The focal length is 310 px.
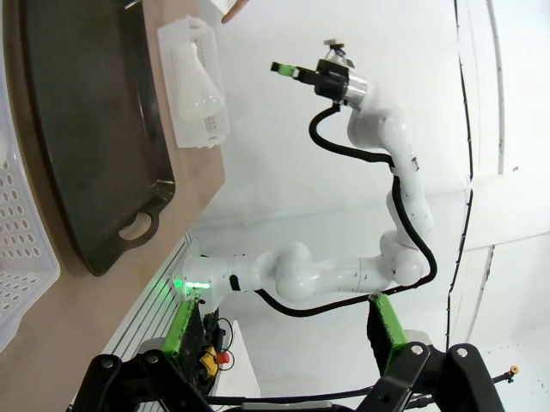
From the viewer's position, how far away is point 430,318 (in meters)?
1.780

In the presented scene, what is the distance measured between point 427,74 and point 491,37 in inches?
17.69

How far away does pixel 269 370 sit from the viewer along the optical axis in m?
2.199

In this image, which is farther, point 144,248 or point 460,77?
point 460,77

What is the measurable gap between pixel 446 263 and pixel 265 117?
1335mm

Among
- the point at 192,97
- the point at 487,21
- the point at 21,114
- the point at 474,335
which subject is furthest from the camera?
the point at 474,335

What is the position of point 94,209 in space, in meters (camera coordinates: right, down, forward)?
(-0.227, 0.000, 0.349)

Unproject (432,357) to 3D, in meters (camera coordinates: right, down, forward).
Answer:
(0.056, 0.052, 0.091)

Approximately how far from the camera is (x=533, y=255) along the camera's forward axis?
5.039 ft

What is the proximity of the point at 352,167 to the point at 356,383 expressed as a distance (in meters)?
1.701

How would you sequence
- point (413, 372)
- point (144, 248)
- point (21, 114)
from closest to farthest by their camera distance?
point (413, 372)
point (21, 114)
point (144, 248)

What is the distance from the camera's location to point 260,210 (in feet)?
5.968

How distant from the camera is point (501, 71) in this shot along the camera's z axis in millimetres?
1179

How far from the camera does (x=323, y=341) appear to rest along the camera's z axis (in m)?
1.991

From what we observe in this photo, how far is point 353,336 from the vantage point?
194.4 centimetres

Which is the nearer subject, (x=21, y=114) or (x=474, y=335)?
(x=21, y=114)

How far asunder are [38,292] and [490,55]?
1.799 metres

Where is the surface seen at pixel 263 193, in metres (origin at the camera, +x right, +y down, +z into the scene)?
(-0.064, -0.095, 1.770)

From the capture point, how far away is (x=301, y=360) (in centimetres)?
210.5

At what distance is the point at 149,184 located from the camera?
0.505m

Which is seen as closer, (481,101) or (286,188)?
(481,101)

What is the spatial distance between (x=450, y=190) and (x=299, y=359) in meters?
1.546

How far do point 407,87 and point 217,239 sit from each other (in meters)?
1.371
